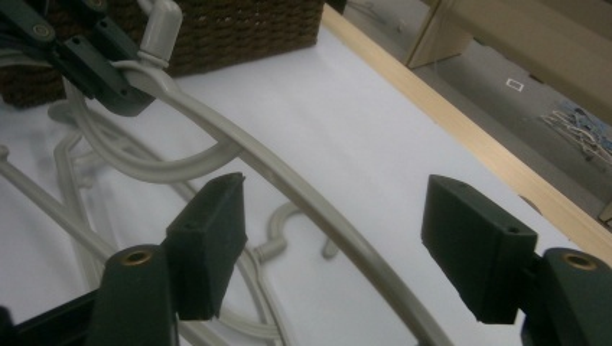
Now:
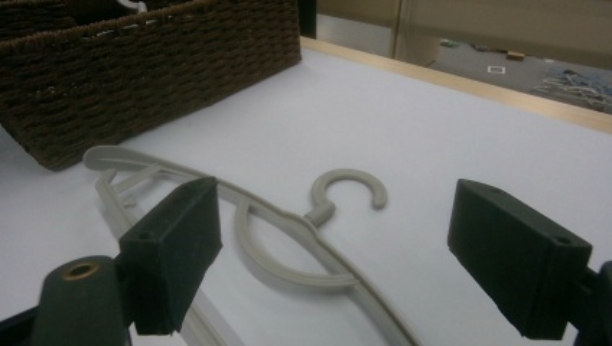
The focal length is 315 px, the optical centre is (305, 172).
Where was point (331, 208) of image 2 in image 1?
[282, 245]
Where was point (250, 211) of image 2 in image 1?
hidden
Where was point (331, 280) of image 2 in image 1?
[258, 329]
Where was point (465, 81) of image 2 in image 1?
[467, 124]
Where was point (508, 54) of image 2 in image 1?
[532, 73]
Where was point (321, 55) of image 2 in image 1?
[337, 43]
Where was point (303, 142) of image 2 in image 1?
[283, 153]
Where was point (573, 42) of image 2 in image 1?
[595, 89]
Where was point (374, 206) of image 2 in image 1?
[324, 254]
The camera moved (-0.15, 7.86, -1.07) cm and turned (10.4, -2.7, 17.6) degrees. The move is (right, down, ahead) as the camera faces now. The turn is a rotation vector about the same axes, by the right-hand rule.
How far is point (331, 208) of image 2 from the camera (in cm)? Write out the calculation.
Same point in image 1: (282, 245)
Lens distortion: small
With the camera's turn undone = (282, 245) rotated by (-10.4, 2.7, -17.6) degrees = (329, 309)
Shift in y = 309 − 208 = 101 px
Pixels from centre = 309 − 172 = 137 px
Depth = (focal length × move down − pixels from centre × move ahead) ÷ shift = (315 × 7.86 − 137 × (-1.07)) ÷ 101 = (2475.9 − (-146.59)) ÷ 101 = 2622.49 ÷ 101 = 26.0 cm
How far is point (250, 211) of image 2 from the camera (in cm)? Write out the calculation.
Same point in image 1: hidden, so can't triangulate
Depth ≈ 26.6 cm
